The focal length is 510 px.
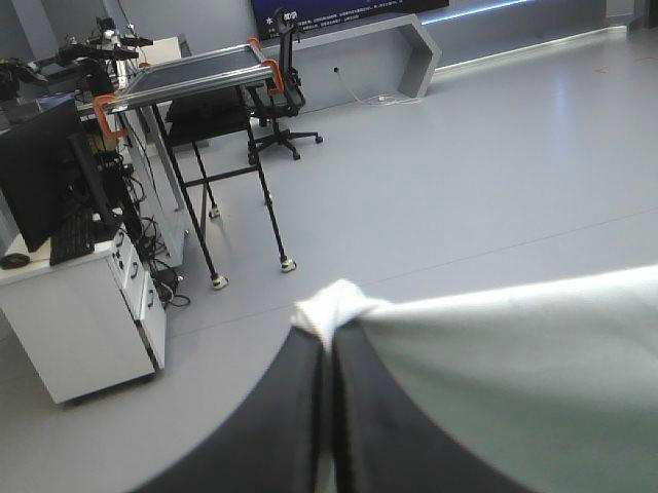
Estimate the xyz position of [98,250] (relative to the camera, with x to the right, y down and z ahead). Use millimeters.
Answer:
(-803, 103, 1815)

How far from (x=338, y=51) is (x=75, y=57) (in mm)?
2710

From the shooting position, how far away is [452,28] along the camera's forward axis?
15.014 feet

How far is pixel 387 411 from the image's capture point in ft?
0.256

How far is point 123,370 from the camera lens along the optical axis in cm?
200.7

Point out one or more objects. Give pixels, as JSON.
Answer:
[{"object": "T-shirt", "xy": [334, 309]}]

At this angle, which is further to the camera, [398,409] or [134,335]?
[134,335]

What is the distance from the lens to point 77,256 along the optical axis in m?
1.775

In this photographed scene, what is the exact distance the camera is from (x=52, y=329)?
1.879m

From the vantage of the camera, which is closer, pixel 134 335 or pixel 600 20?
pixel 134 335

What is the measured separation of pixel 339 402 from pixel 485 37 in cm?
509.1

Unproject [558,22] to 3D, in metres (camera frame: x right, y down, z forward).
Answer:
(2.137, -1.825, 4.695)

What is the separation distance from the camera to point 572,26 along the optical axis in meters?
4.734

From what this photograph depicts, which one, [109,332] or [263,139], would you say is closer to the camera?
[109,332]

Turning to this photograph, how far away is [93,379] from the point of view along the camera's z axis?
1995 mm

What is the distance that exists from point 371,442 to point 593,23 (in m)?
5.611

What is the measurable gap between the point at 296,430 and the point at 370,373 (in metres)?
0.021

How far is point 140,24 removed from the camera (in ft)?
13.382
